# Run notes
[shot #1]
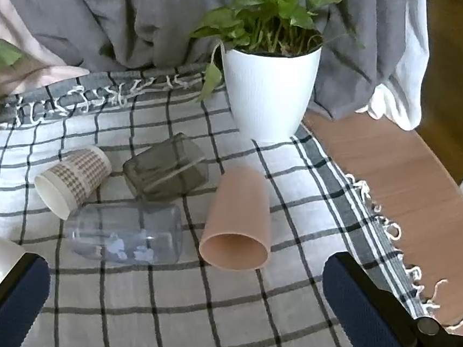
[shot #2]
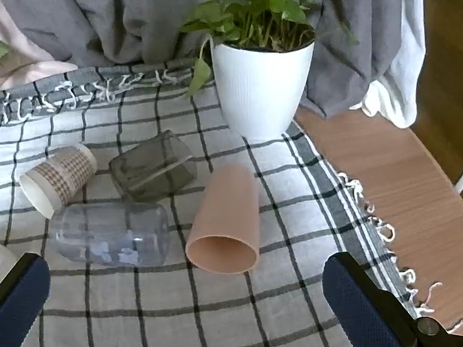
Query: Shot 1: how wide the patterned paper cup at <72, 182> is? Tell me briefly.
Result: Best guess: 2.4 in.
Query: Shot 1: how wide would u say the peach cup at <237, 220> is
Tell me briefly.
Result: Roughly 2.7 in.
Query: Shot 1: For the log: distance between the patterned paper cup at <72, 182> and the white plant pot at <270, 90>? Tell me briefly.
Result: Around 11.0 in.
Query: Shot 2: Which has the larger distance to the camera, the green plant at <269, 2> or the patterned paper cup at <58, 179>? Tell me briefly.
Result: The patterned paper cup, by depth.
